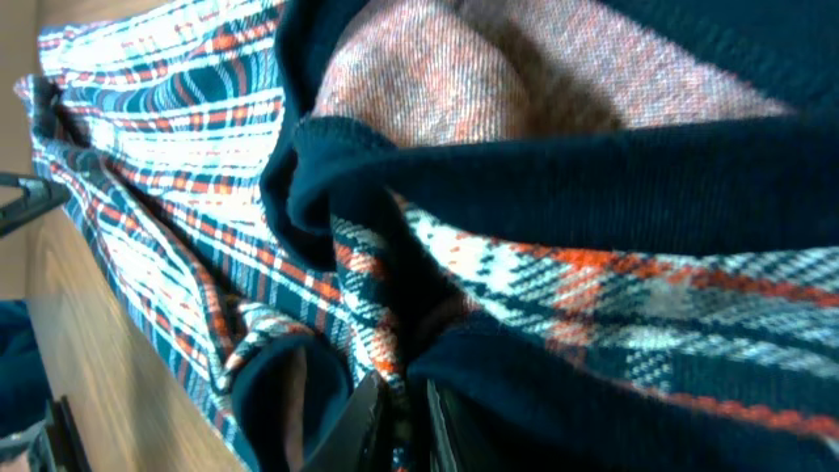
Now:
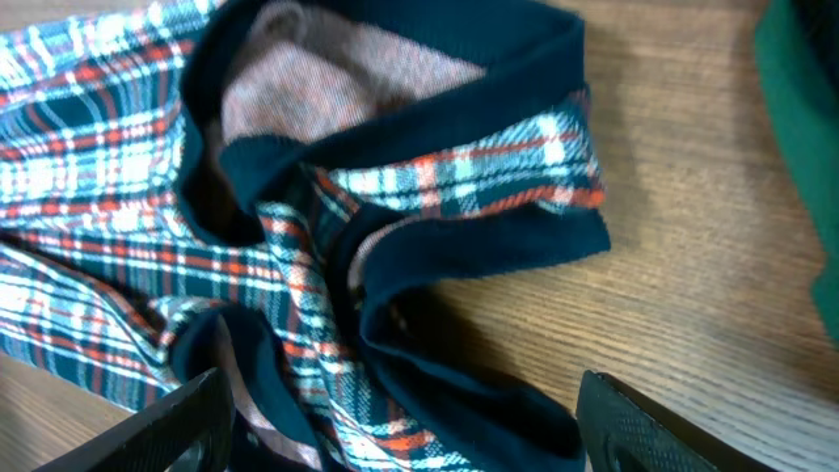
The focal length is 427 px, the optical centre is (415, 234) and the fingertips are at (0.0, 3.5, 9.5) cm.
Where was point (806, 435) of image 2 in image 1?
out of view
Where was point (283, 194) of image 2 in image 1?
[373, 220]
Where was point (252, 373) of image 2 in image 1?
[316, 428]
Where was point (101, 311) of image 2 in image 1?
[195, 301]
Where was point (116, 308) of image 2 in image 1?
[204, 304]
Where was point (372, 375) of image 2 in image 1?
out of view
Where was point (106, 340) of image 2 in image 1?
[194, 333]
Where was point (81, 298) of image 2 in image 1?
[183, 282]
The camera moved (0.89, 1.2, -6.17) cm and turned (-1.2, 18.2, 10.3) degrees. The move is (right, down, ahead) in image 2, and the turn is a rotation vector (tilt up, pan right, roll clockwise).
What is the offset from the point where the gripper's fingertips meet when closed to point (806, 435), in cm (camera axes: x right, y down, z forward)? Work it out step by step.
Match in image 1: out of view, so can't triangulate
Depth by eye ≈ 13.3 cm
Right of the camera = (x - centre x) × depth / focal length = (806 - 415) × 13.3 / 427 = 12.2 cm
Down from the camera = (y - centre y) × depth / focal length = (435 - 234) × 13.3 / 427 = 6.3 cm
Offset = (right, down, depth) - fingertips = (12.2, 6.3, 13.3) - (0.0, 3.5, 9.5) = (12.2, 2.8, 3.8) cm
Would the fingertips close on that exact spot? no
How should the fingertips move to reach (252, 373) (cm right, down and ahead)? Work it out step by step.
Match in image 1: (316, 428)
Lens distortion: small
Without the rotation = (316, 428) rotated by (1.2, -18.2, -10.3) degrees = (201, 469)
Parallax in y = 469 - 373 = 96 px
Pixels from centre = 469 - 234 = 235 px
Depth = (focal length × move down - pixels from centre × move ahead) / parallax = (427 × 1.2 - 235 × (-6.17)) / 96 = (512.4 - (-1449.95)) / 96 = 1962.35 / 96 = 20.4 cm
Right of the camera = (x - centre x) × depth / focal length = (252 - 415) × 20.4 / 427 = -7.8 cm
Down from the camera = (y - centre y) × depth / focal length = (373 - 234) × 20.4 / 427 = 6.6 cm
Offset = (right, down, depth) - fingertips = (-7.8, 6.6, 20.4) - (0.0, 3.5, 9.5) = (-7.8, 3.1, 10.9) cm
Would the fingertips close on that exact spot? no
